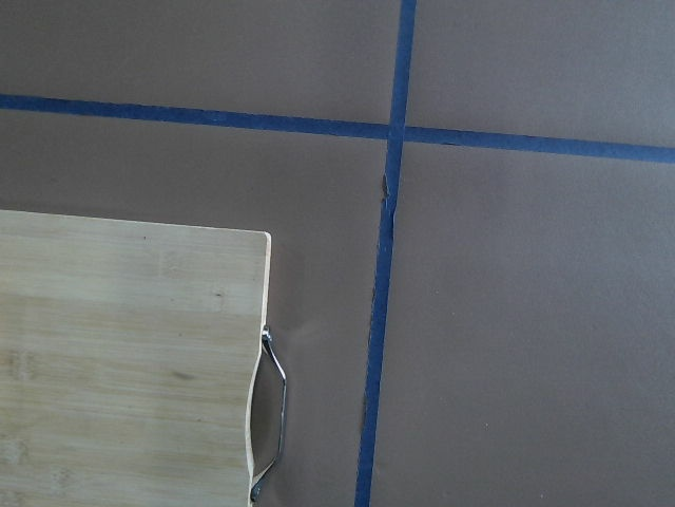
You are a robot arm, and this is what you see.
How far is it from the metal handle seen at 283,408 over to pixel 514,358 (millimeters)? Reply in plain English.
About 161 millimetres apart.

What's the depth to the metal handle seen at 283,408 (millimeters)? Reply in plain English.
The depth is 335 millimetres.

Camera-to-pixel 325,401 range (millimeters)? Reply in plain English.
It's 335 millimetres away.

How far is pixel 392,289 from where the picture was taken (millimeters)? Reply in plain English.
Somewhere near 333 millimetres.

How far does pixel 389,254 sit from pixel 510,358 (millimeters)? Reply in plain English.
That's roughly 109 millimetres.

